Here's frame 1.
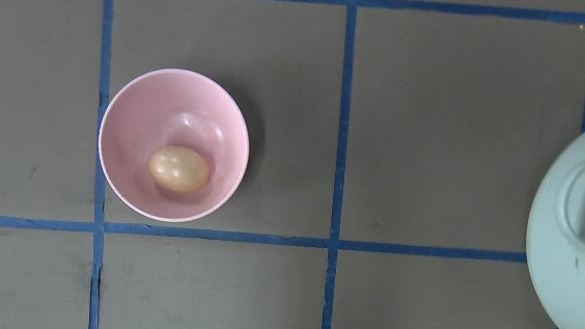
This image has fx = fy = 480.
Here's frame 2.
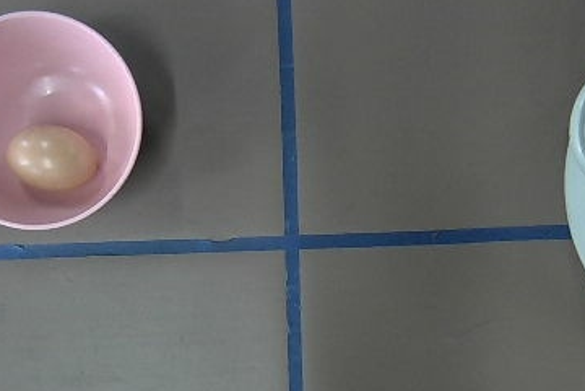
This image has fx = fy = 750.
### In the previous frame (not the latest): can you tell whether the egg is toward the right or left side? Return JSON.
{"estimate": "left"}

